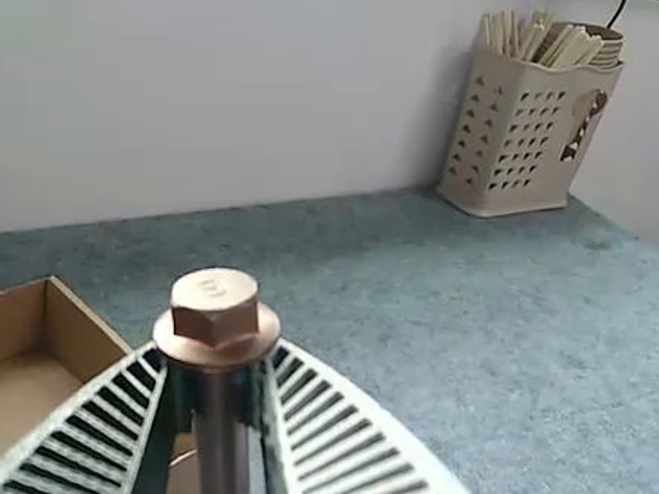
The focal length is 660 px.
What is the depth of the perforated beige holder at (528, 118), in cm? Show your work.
Real size: about 14.7 cm
Edge pixels: (506, 213), (545, 69)
Apparent size = sqrt((545 - 506)^2 + (213 - 69)^2) = 149 px
Distance from the camera = focal length * real size / apparent size = 660 * 14.7 / 149 = 65.1 cm
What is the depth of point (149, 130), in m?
0.53
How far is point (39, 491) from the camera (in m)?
0.09
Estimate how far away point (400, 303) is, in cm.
50.9
